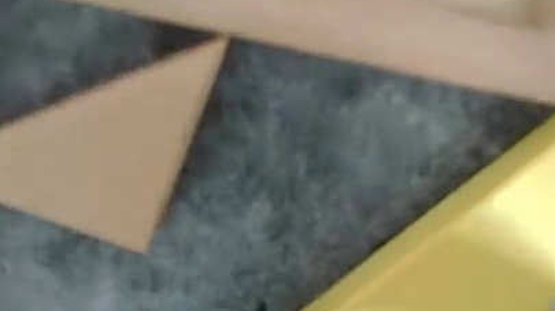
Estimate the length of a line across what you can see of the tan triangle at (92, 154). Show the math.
True span ≈ 2.6 cm
Edge pixels: (68, 98), (133, 249)
Apparent span = sqrt((133 - 68)^2 + (249 - 98)^2) = 164 px
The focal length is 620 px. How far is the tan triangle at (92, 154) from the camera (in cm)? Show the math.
Distance = focal length * true span / apparent span = 620 * 2.6 / 164 = 9.8 cm
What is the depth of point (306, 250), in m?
0.12
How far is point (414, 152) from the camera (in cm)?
11.5
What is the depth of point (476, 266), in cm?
12.0
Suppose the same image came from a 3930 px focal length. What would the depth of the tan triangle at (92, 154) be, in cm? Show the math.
Distance = focal length * true span / apparent span = 3930 * 2.6 / 164 = 62.3 cm
